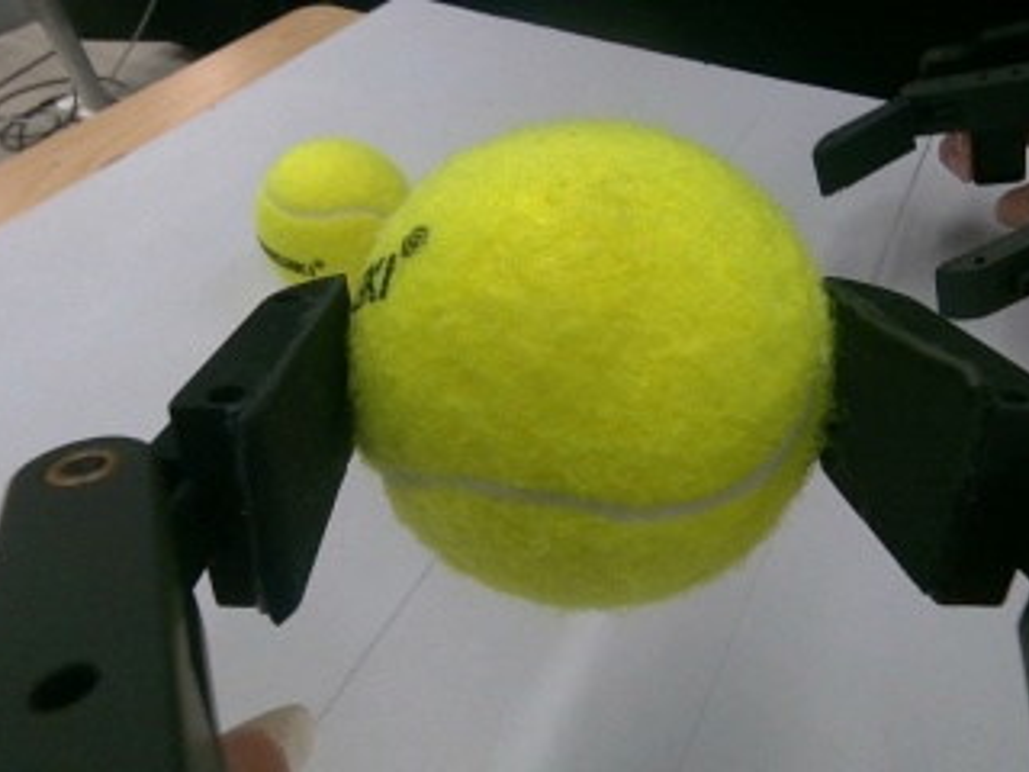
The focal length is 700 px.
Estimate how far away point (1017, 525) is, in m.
0.077
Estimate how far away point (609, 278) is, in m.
0.081
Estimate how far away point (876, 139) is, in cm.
28.5
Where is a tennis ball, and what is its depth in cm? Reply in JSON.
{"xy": [590, 332], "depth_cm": 8.1}
